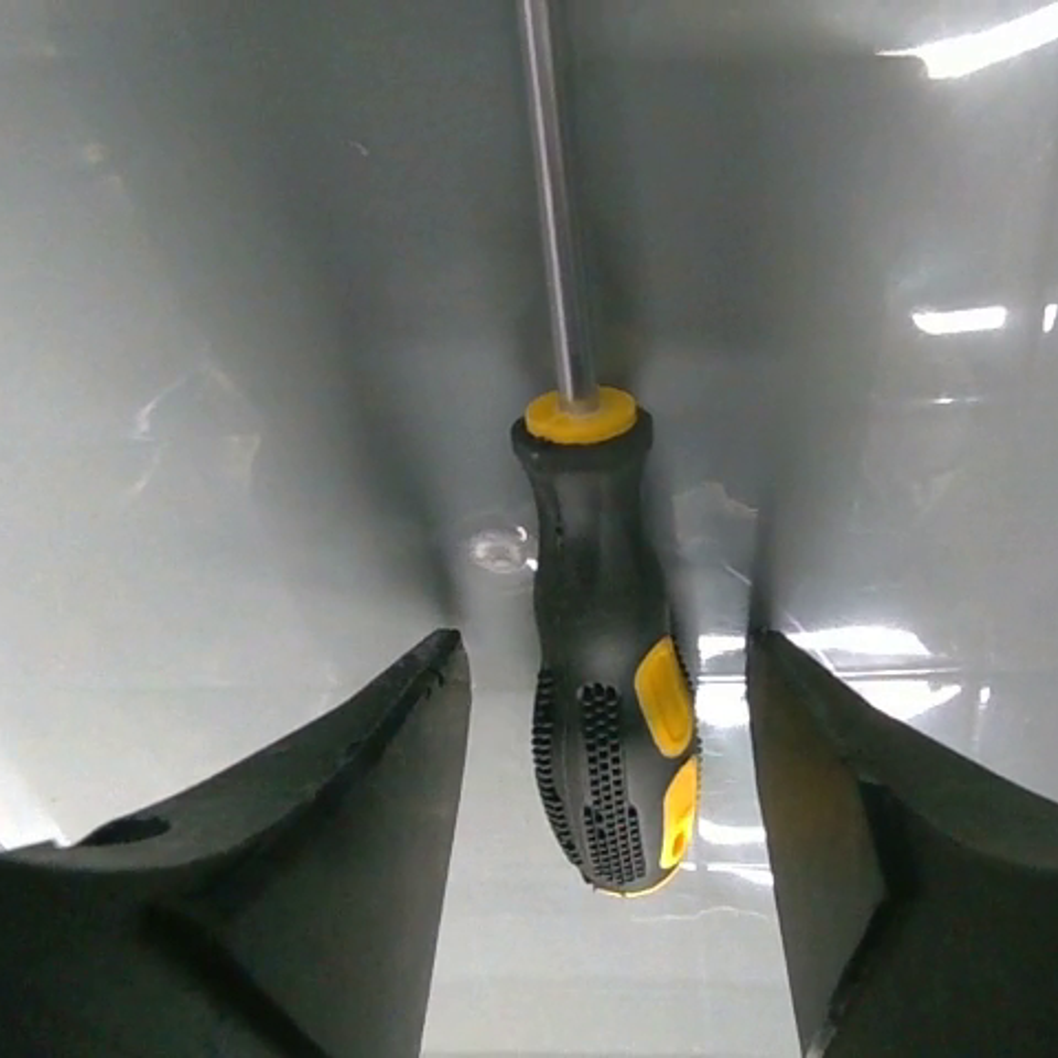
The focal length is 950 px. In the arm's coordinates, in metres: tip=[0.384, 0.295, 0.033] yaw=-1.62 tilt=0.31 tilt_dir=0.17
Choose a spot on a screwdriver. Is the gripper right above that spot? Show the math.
Screwdriver: at (613, 699)
Spot straight below the gripper: (610, 648)
Offset right in the image ≈ 0.002 m
Offset up in the image ≈ 0.004 m
Image right, in the arm's axes = (cos(yaw), sin(yaw)) = (cos(-1.62), sin(-1.62)) = (-0.049, -0.999)
Image up, in the arm's axes = (-sin(yaw), cos(yaw)) = (0.999, -0.049)
Move = offset right × image right + offset up × image up = 0.002 × (-0.049, -0.999) + 0.004 × (0.999, -0.049) = (0.004, -0.002) m
Goal = tip + move = (0.384, 0.295) + (0.004, -0.002) = (0.388, 0.293) m
Length of the move = √(0.004² + (-0.002)²) = 0.004 m
Lined up (within 0.02 m)? 0.004 < 0.02, so yes
